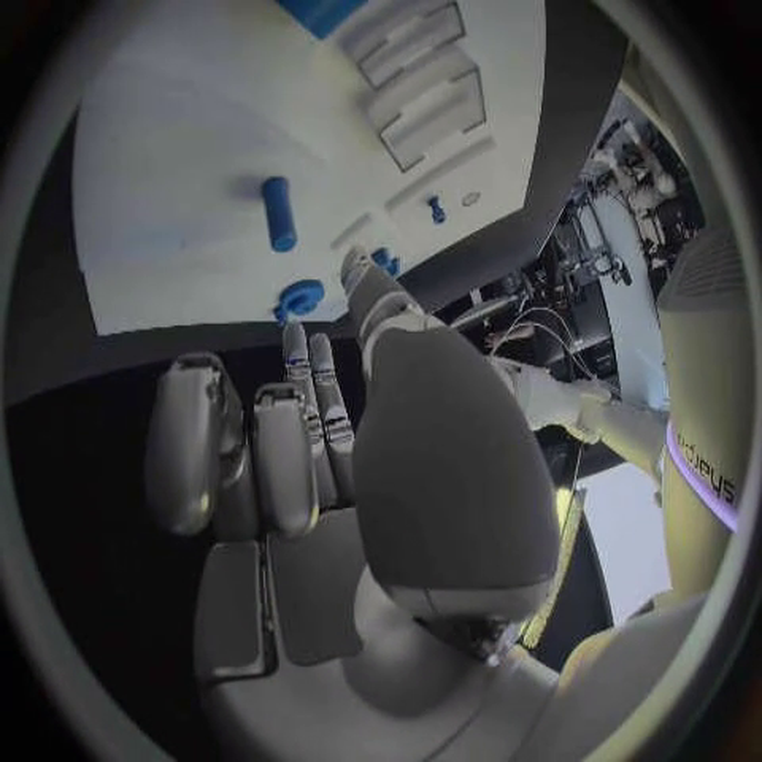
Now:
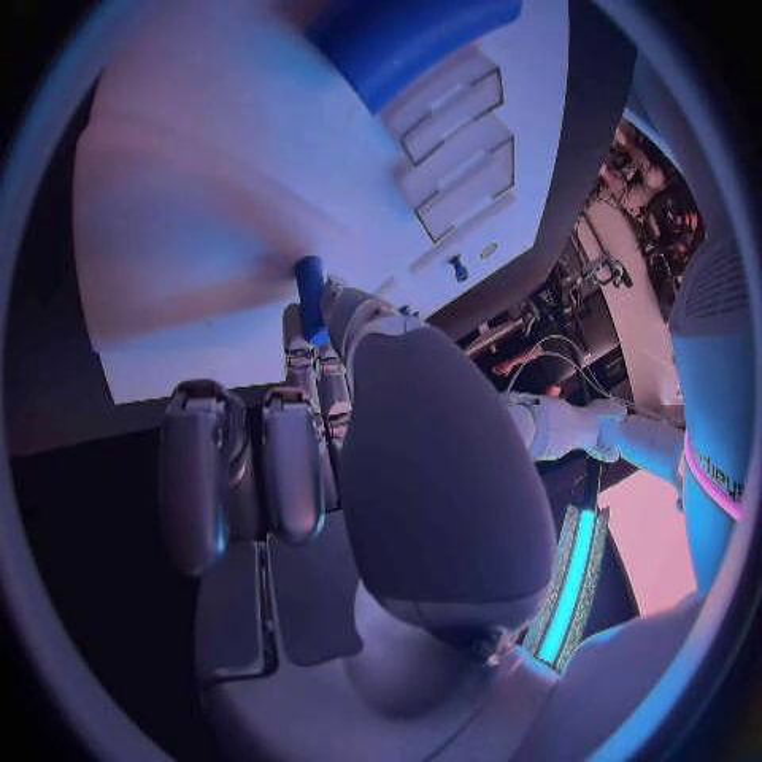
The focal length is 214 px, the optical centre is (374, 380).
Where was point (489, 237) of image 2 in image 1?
[470, 184]
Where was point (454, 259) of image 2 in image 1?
[432, 200]
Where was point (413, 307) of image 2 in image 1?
[393, 250]
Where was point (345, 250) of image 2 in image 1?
[316, 178]
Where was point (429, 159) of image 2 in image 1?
[390, 85]
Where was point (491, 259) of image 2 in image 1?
[474, 209]
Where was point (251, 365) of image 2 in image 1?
[230, 299]
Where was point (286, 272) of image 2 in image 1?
[254, 193]
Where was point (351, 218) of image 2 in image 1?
[320, 145]
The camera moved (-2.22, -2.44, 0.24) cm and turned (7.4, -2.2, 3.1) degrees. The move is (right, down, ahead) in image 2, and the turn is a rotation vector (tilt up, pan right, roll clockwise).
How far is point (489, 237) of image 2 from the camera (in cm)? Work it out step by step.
Same point in image 1: (470, 184)
Lens distortion: too large to triangulate
Depth ≈ 17.9 cm
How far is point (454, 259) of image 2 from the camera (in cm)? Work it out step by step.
Same point in image 1: (432, 200)
Lens distortion: too large to triangulate
Depth ≈ 19.0 cm
